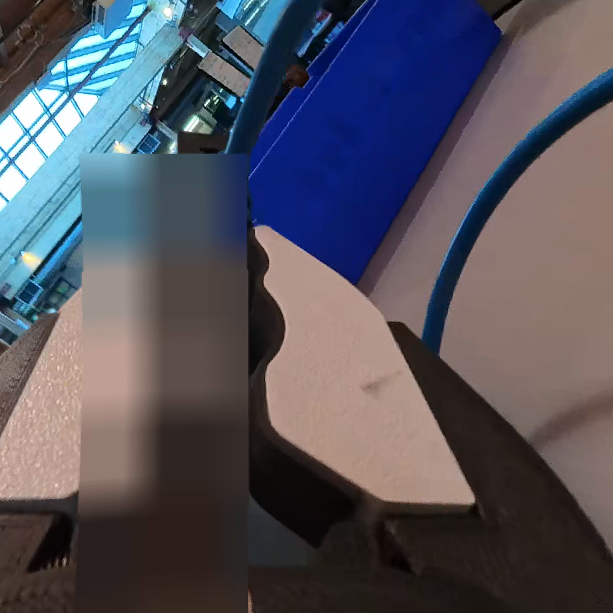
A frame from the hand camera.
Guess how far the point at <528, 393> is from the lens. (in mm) ~183 mm
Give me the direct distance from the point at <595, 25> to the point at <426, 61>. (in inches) ~4.2 in
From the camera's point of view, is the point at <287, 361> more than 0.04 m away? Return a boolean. true
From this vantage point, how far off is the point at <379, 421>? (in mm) ~79 mm
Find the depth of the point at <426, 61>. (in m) ~0.377 m
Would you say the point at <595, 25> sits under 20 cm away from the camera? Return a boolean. false
